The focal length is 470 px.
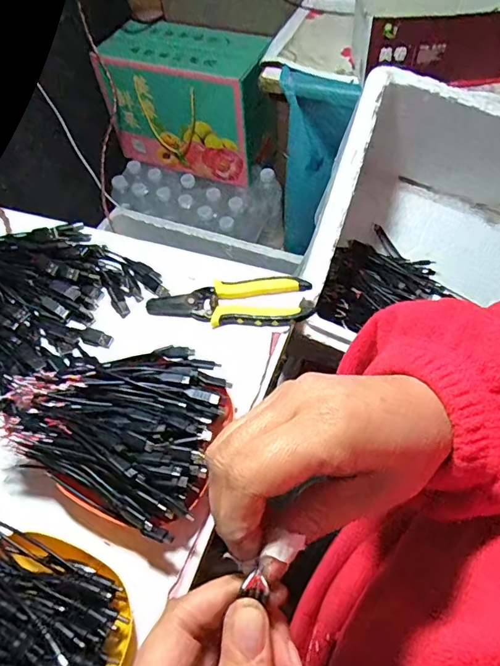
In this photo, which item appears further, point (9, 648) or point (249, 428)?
point (9, 648)

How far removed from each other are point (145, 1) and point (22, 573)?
3.456ft

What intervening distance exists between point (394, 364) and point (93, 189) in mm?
854

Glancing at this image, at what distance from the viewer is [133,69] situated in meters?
0.882

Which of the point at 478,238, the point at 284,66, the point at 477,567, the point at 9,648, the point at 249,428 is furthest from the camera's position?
the point at 478,238

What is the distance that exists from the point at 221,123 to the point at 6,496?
0.743m

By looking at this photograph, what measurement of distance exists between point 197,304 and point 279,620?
33.8cm

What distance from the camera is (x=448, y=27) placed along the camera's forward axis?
1.882 ft

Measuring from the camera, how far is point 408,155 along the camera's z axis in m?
0.687

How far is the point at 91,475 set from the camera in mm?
362

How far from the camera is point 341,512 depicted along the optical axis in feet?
0.652

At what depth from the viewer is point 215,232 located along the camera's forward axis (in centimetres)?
96.2

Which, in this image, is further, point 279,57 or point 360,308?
point 279,57

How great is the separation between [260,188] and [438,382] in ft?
2.907

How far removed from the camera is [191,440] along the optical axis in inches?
14.24

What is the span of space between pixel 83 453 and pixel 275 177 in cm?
83.3

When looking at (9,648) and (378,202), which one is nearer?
(9,648)

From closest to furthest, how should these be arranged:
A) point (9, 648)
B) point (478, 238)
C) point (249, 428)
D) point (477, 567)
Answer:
point (249, 428), point (477, 567), point (9, 648), point (478, 238)

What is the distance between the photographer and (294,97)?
0.685m

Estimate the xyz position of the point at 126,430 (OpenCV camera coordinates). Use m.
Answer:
(-0.094, 0.074, 0.359)

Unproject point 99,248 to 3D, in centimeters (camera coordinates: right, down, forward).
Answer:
(-17.0, -9.6, 53.5)

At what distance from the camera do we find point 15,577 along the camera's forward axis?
0.330 meters

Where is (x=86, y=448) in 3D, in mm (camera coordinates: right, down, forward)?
(-125, 88, 360)
